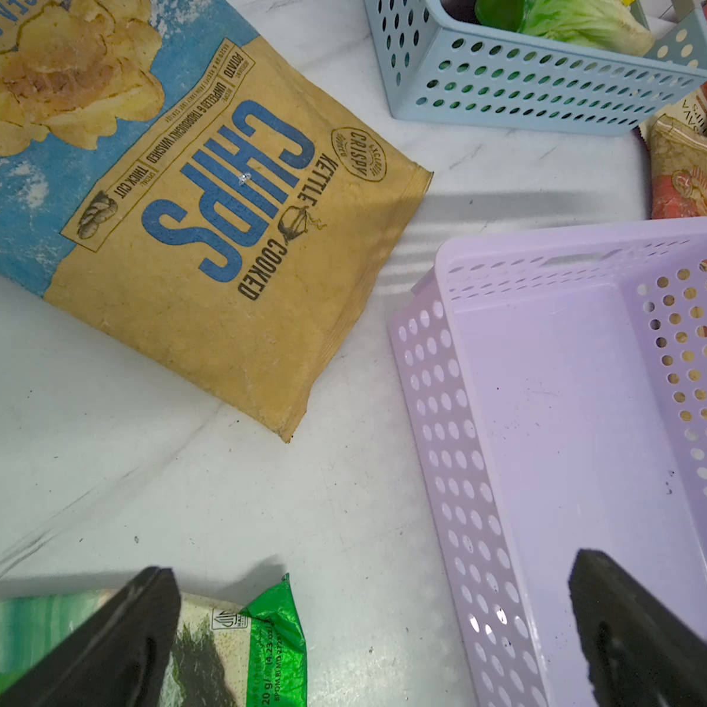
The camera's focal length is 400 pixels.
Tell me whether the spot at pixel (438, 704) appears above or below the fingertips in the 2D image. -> Below
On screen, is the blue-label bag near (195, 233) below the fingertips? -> No
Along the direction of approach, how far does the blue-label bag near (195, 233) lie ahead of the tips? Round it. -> Around 16 centimetres
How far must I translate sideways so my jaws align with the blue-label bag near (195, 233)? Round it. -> Left by 8 centimetres
